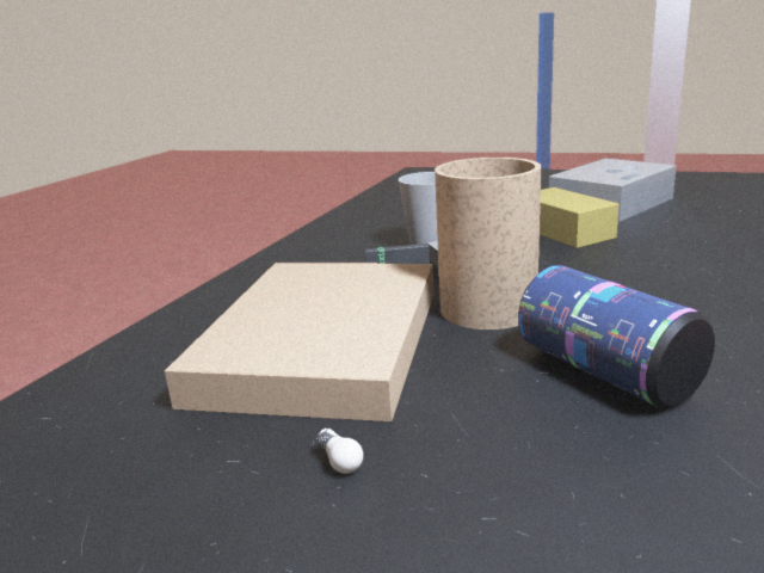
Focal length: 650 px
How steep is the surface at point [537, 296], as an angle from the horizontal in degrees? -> 53 deg
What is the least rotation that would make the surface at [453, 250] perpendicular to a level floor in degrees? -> 0 deg
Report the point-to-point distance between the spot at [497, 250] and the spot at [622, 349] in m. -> 0.14 m
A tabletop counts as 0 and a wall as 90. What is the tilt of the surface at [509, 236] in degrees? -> 90 deg
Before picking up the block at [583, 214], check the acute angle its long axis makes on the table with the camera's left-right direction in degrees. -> 63 deg
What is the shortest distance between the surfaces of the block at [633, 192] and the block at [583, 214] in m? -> 0.03 m
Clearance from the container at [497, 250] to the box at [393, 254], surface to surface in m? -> 0.09 m
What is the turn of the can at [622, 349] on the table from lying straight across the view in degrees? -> 58 deg
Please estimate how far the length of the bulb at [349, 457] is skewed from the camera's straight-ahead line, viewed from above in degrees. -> 33 deg
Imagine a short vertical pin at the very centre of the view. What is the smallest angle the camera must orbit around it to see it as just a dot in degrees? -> 69 deg
